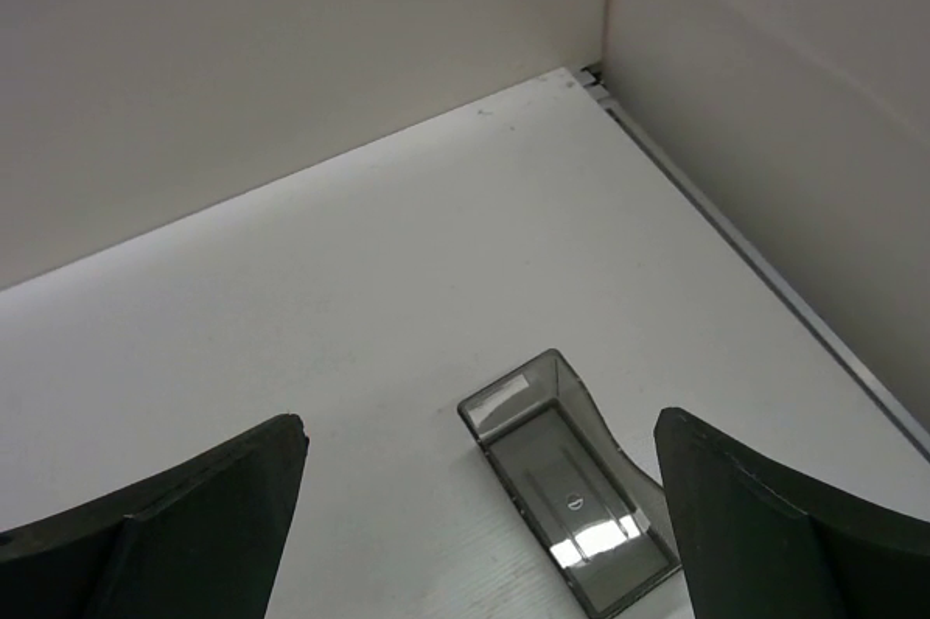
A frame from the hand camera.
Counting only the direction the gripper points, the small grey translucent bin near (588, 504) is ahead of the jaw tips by 11 centimetres.
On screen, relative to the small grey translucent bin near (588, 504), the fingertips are higher.
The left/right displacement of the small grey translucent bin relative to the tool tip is 7 centimetres right.
